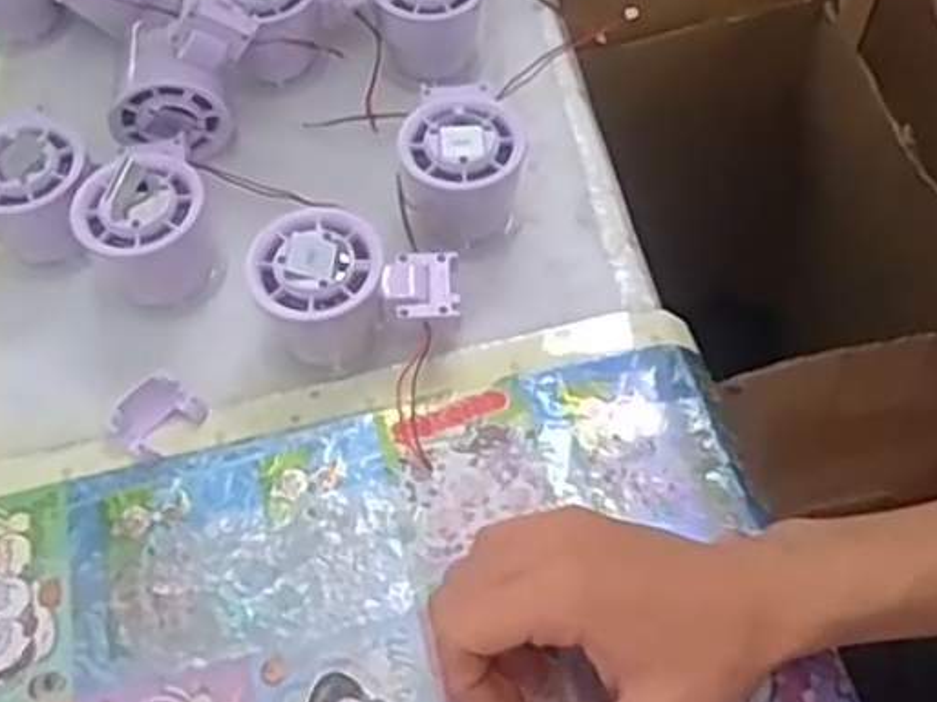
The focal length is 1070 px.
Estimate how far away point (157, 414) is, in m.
0.463
